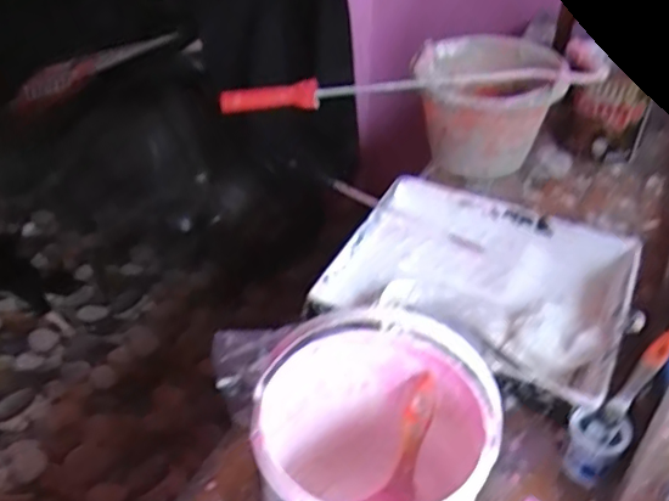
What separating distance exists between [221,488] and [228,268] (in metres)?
1.336

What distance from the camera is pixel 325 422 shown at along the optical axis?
25.97 inches

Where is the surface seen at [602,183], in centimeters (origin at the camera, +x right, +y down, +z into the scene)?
(45.1, -11.4, 114.9)

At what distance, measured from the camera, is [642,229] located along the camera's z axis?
1.057 m

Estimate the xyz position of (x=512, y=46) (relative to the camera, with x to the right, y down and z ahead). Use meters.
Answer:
(0.305, -0.348, 1.171)

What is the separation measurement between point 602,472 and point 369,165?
123.9cm

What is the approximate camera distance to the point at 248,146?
1722 millimetres

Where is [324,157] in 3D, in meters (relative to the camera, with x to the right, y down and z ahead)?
(-0.027, -0.247, 1.822)

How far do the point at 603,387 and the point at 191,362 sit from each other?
1.187 metres

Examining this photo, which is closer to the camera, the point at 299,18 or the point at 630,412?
the point at 630,412

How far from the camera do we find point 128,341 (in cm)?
191.5

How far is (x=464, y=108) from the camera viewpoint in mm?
1044

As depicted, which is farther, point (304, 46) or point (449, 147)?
point (304, 46)

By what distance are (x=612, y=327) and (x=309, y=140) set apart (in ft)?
3.666

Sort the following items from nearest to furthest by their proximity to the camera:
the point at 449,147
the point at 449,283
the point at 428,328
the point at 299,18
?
the point at 428,328, the point at 449,283, the point at 449,147, the point at 299,18

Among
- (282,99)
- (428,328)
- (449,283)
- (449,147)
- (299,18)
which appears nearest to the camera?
(428,328)

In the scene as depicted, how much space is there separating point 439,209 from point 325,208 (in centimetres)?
96.2

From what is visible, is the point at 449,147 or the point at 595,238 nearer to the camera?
the point at 595,238

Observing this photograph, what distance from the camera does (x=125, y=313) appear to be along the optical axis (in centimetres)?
201.6

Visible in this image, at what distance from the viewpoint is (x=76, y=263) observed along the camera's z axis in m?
2.130

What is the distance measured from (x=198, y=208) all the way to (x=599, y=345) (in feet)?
4.153

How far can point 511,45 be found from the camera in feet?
3.856

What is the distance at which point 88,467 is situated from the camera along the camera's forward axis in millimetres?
1570
